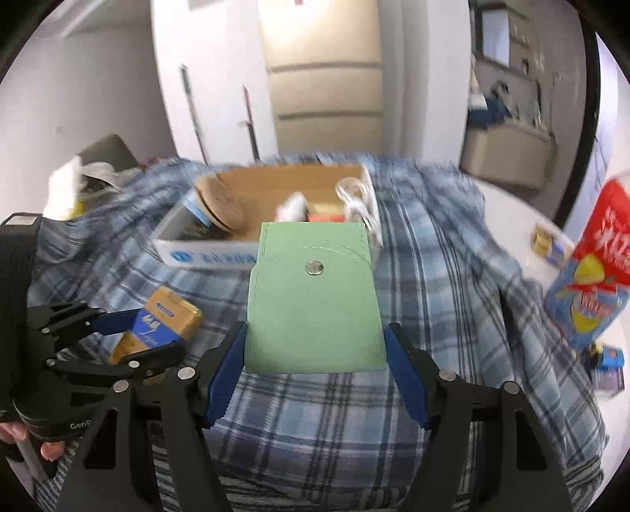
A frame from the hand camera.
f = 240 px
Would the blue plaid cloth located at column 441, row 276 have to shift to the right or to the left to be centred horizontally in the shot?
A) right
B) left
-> B
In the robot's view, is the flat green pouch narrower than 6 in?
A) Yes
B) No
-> A
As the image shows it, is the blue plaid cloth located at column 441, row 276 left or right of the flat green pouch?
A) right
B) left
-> A
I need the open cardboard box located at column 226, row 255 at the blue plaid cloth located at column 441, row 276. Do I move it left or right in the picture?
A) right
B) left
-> A
